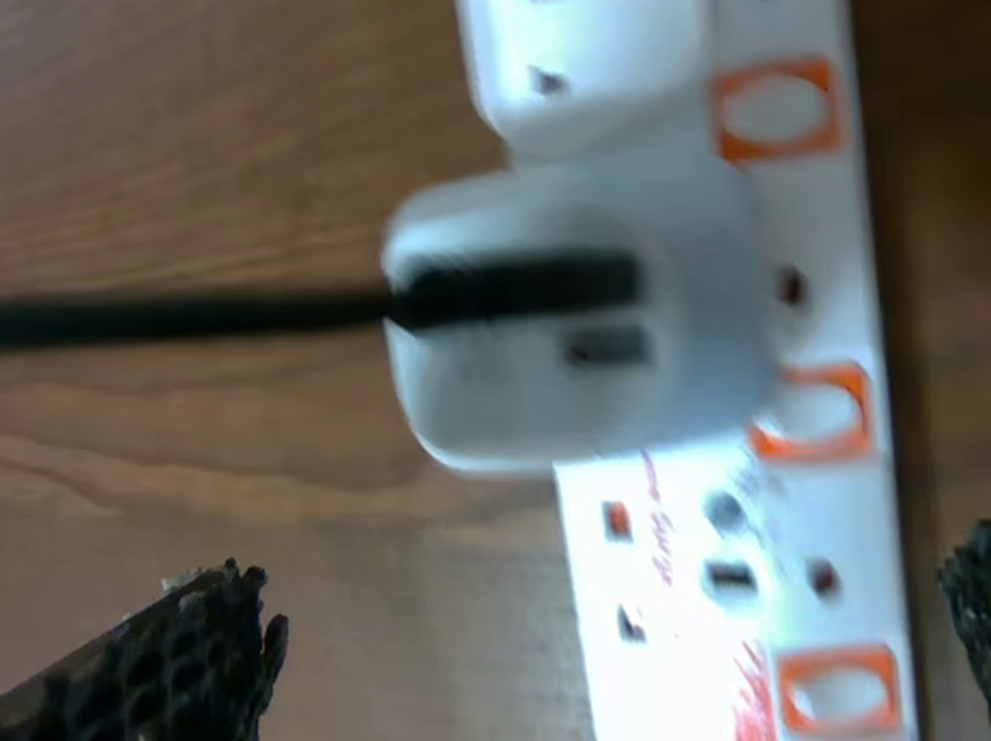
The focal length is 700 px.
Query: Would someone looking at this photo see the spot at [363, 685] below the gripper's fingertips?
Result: Yes.
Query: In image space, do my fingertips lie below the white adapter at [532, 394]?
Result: Yes.
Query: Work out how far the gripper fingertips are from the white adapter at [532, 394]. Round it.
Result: 0.03 m.
